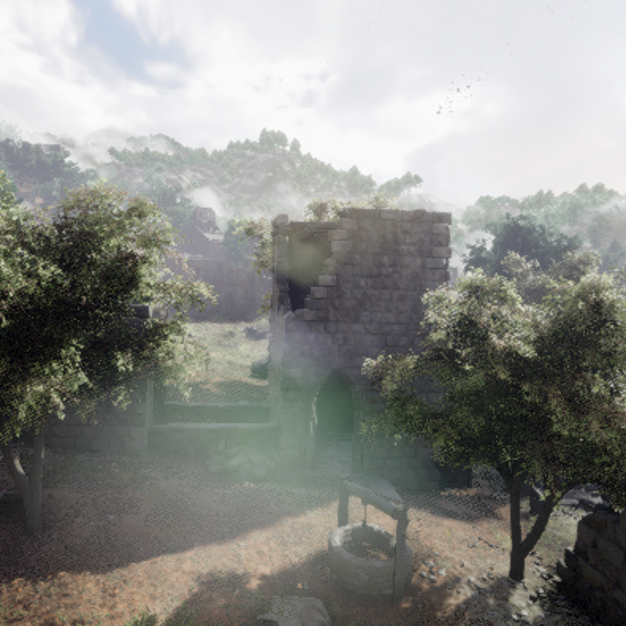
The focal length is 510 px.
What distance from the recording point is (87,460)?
52.9 feet

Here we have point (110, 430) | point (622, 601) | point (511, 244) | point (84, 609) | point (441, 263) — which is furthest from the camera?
point (511, 244)

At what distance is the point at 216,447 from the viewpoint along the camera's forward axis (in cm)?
1872

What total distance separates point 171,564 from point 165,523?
5.38 feet

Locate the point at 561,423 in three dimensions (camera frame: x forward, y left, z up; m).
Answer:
(10.72, -5.09, -2.28)

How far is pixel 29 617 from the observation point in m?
9.70

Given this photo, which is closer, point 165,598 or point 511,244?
point 165,598

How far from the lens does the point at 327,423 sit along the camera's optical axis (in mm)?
24350

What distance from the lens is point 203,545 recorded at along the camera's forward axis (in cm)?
1256

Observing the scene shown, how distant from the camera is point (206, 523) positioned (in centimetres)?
1351

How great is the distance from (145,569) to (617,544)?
10.3 m

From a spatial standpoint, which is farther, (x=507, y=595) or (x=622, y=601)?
(x=507, y=595)

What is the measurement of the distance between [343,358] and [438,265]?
4.90m

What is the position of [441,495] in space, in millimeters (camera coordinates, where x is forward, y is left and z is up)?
(18739, -4592, -6589)

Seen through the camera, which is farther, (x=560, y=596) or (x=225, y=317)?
(x=225, y=317)

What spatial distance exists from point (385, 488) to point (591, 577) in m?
6.95

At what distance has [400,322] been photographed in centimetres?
1875

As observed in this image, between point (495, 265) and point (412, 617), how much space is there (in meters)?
37.3

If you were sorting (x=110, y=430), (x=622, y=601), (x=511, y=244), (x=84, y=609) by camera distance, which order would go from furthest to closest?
1. (x=511, y=244)
2. (x=110, y=430)
3. (x=622, y=601)
4. (x=84, y=609)

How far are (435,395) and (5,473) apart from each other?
560 inches

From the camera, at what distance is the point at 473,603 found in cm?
1178

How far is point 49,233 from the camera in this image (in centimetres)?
1204

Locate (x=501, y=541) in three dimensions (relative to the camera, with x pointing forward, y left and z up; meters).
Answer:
(15.42, -5.53, -6.74)
